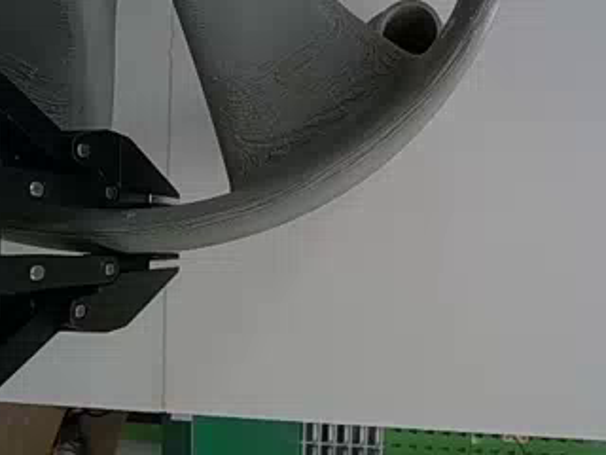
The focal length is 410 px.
point <588, 328> distance from point <466, 205> (cm): 14.8
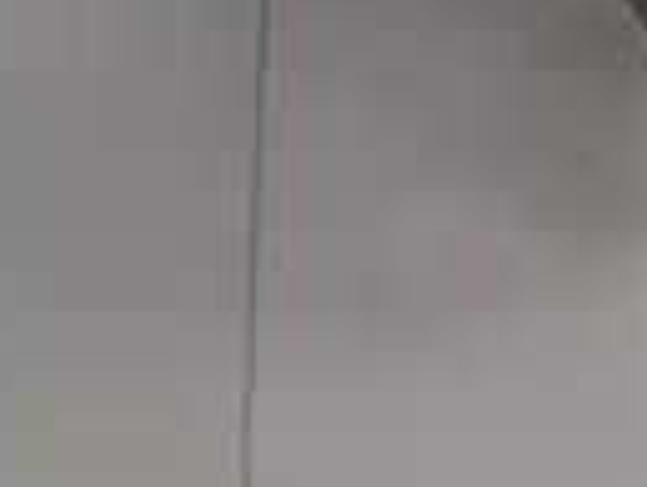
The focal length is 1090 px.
point <463, 258> distance from point <173, 92> (cm): 11.3
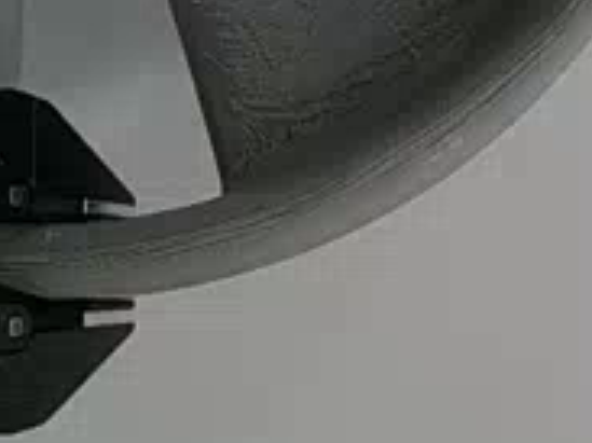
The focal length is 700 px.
point <515, 156> distance from the wheel near <325, 95> (cm): 22.0
